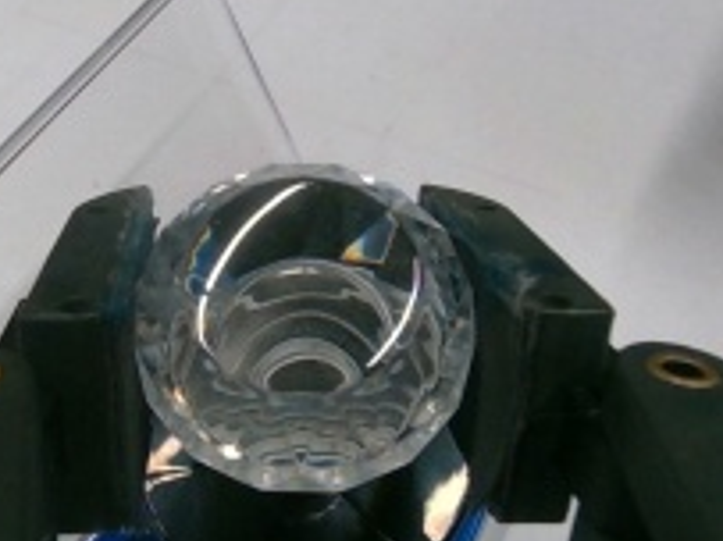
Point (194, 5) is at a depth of 7.7 inches.
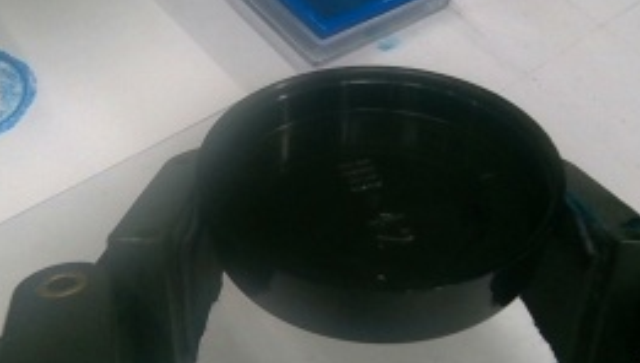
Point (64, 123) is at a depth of 6.8 inches.
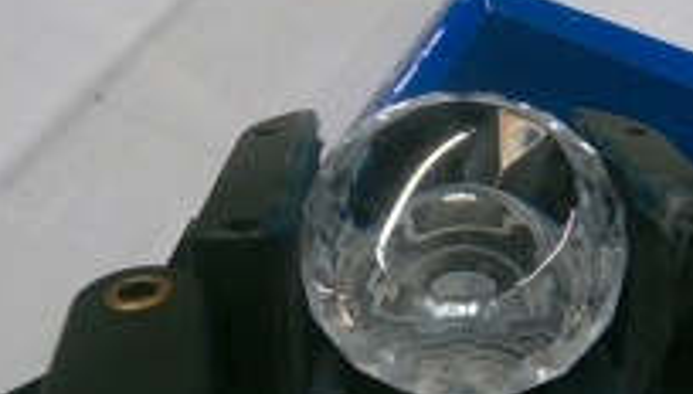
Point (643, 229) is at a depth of 3.3 inches.
